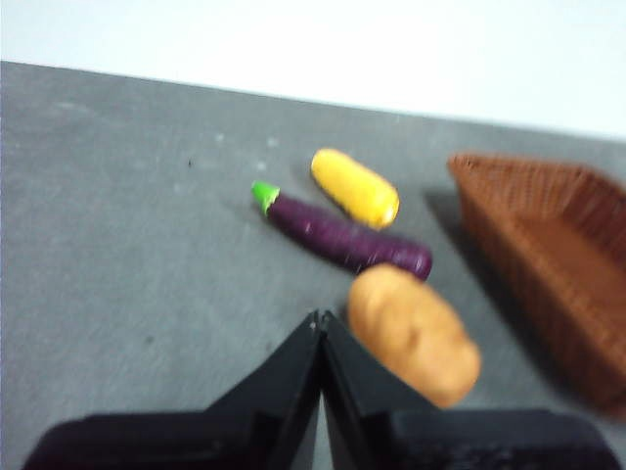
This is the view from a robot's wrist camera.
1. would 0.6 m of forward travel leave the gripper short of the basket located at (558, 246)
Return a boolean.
False
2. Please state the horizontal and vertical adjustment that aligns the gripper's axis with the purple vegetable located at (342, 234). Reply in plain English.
The sideways and vertical offset from the gripper's axis to the purple vegetable located at (342, 234) is 0.018 m right and 0.053 m down.
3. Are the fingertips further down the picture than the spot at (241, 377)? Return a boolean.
False.
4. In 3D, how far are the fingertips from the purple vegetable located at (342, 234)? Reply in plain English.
The fingertips are 0.229 m from the purple vegetable located at (342, 234).
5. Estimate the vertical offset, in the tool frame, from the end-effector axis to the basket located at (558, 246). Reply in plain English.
The up/down move of the end effector in its own frame that lines it up with the basket located at (558, 246) is 0.098 m down.
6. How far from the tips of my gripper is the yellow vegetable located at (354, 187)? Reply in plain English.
Close to 0.311 m.
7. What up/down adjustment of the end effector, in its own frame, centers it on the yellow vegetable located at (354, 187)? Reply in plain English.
For the arm to point straight at the yellow vegetable located at (354, 187), its up/down shift in the gripper's own frame is 0.036 m down.
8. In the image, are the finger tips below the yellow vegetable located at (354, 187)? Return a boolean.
True.
